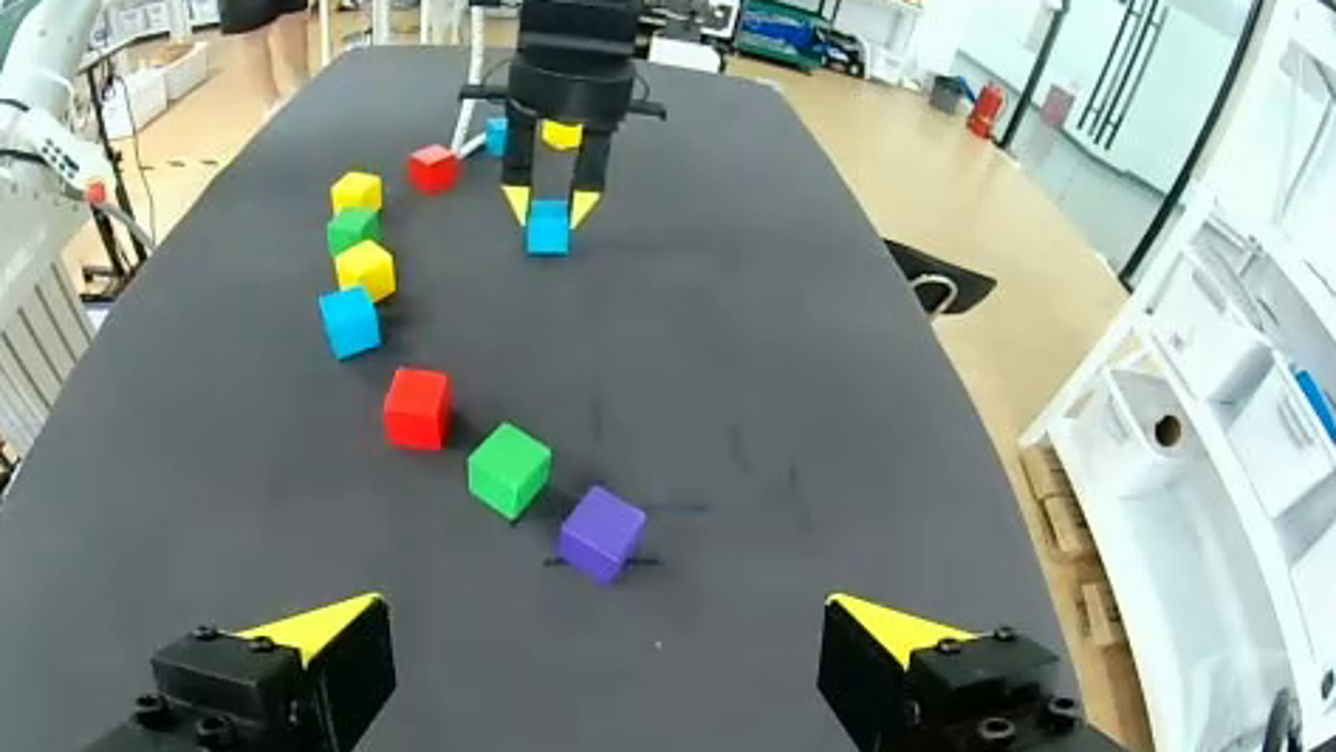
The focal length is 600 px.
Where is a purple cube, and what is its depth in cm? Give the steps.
Location: (600, 532)
Opposite edges: (578, 570), (623, 498)
Size in the image = sqrt((623 - 578)**2 + (570 - 498)**2) = 85 px
Physical size ~ 4.1 cm
Depth = focal length * physical size / size in the image = 600 * 4.1 / 85 = 28.9 cm
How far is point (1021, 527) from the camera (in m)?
0.329
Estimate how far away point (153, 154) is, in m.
1.942
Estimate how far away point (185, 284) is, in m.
0.367
